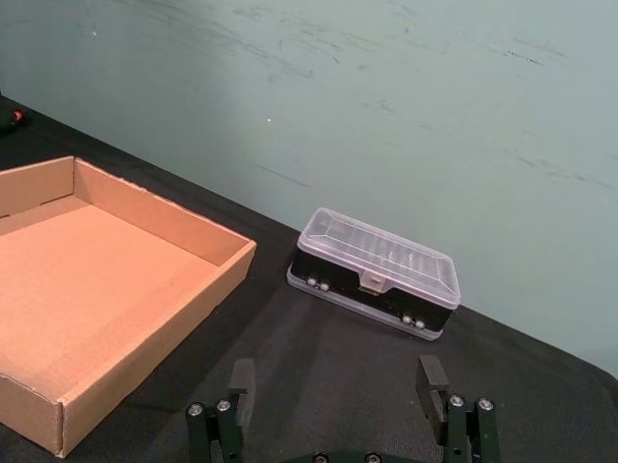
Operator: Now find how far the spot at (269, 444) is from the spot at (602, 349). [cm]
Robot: 68.1 centimetres.
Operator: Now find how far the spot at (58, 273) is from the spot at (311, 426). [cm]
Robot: 21.5 centimetres.
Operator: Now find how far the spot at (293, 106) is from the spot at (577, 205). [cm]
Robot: 48.1 centimetres.
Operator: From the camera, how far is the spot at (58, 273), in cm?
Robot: 29.6 centimetres.
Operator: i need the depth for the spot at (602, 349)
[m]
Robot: 0.672 metres.
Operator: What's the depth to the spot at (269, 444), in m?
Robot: 0.235 metres.
